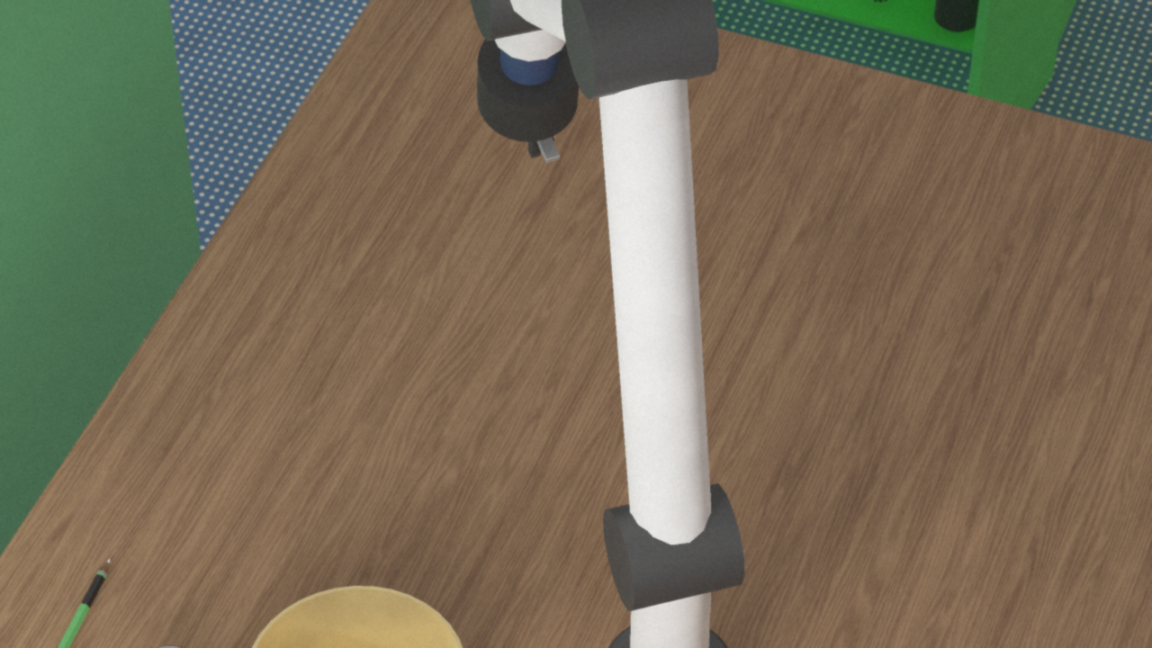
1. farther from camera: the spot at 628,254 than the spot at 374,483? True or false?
false
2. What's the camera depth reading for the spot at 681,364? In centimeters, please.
222cm or so.
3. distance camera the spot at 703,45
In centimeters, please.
About 207cm.
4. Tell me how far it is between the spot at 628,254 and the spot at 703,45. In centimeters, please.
17cm
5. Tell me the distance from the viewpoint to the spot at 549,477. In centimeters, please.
263cm.
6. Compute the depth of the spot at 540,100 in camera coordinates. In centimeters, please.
It's 243cm away.
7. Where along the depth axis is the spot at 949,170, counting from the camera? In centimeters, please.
Somewhere near 288cm.
